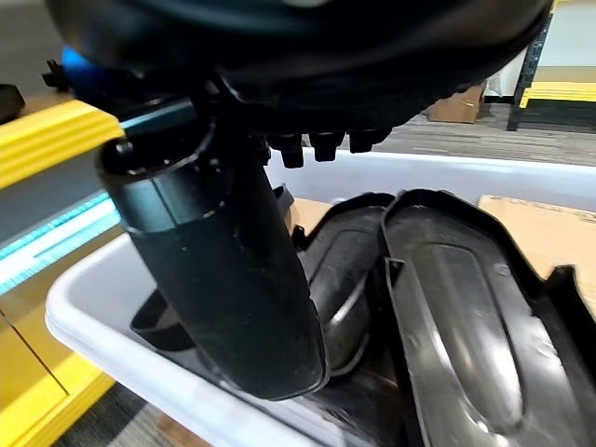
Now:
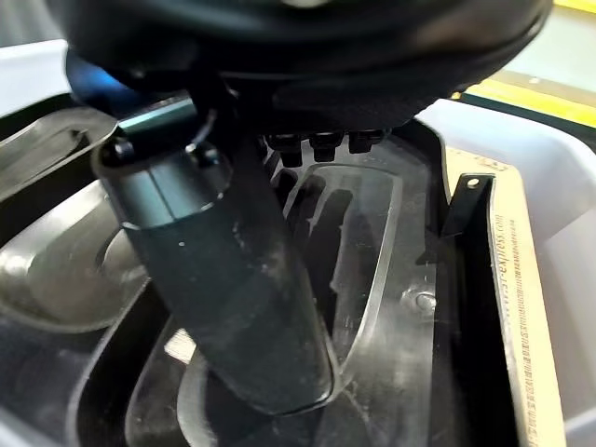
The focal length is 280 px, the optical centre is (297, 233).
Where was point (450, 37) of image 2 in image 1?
on the gripper
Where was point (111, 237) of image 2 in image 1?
hidden
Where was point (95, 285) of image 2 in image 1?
hidden
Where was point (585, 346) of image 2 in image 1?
out of view
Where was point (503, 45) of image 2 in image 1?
on the gripper
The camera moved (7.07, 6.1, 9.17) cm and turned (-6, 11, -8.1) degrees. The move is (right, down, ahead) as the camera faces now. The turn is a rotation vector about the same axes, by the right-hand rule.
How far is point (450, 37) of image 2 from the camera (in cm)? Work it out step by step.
Same point in image 1: it moves with the camera, so can't triangulate
Depth by eye ≈ 4.7 cm
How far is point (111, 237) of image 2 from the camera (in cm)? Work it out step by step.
Same point in image 1: hidden, so can't triangulate
Depth by eye ≈ 18.5 cm
